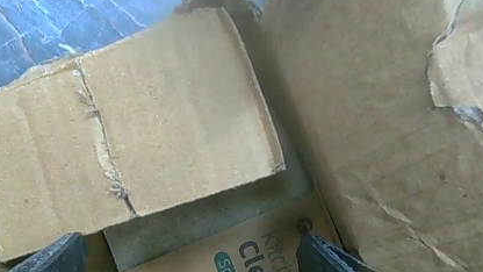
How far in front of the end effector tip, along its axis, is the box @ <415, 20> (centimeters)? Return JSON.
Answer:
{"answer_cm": 3.5}
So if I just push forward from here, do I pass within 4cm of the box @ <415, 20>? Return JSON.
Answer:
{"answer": false}
